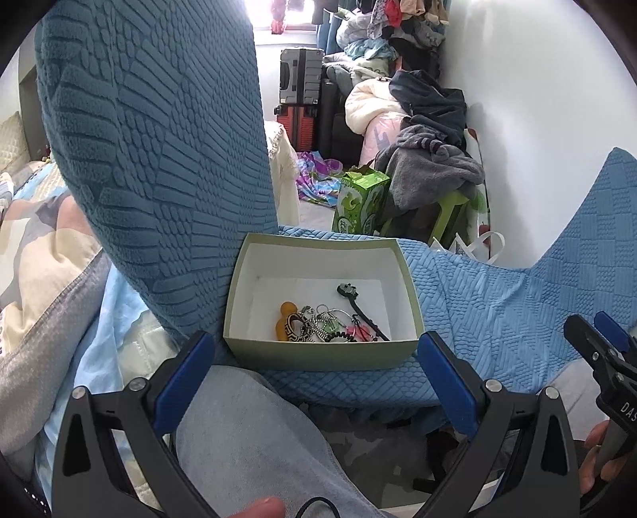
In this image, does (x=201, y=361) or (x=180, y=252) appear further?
(x=180, y=252)

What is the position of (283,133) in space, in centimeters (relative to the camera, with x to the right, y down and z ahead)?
(-10.3, -42.2, 71.8)

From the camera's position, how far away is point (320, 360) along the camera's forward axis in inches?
11.55

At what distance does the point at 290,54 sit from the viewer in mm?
1061

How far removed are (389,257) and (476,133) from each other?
0.99 metres

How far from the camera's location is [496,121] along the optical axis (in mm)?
690

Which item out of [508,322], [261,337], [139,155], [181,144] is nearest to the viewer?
[139,155]

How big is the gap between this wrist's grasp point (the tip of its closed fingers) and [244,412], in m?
0.14

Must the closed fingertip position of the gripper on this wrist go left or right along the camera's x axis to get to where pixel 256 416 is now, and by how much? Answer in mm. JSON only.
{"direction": "left", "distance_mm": 57}

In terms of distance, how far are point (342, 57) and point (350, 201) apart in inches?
45.85

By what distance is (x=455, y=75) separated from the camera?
90.6cm

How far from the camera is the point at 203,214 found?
9.18 inches

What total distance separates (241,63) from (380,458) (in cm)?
96.0

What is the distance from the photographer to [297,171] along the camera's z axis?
0.82m

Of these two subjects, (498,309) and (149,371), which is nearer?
(149,371)

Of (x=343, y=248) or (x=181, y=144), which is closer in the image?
(x=181, y=144)

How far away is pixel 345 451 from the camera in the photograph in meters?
0.56

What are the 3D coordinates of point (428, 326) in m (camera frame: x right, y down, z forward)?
(0.204, 0.114, 0.395)

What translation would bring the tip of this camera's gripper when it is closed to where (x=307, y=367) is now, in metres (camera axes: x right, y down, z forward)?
(-0.011, 0.111, 0.188)

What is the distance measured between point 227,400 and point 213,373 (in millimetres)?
41

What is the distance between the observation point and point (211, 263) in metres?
0.25

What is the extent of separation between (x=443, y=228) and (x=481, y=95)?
2.406 ft

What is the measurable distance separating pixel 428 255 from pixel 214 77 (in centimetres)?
52.1

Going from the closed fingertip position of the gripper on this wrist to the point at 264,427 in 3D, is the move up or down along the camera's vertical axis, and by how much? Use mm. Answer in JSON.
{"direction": "down", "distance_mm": 122}

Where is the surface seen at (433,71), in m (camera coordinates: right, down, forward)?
(0.697, -1.120, 0.978)

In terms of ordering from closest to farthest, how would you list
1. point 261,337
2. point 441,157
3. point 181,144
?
point 181,144 < point 261,337 < point 441,157

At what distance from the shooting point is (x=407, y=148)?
2.547 ft
